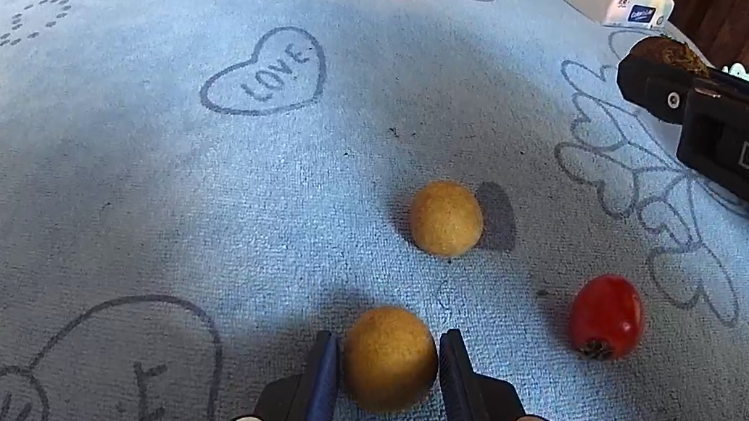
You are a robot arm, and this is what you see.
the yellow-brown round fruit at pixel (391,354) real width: 2.5 cm
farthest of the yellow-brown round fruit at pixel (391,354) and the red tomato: the red tomato
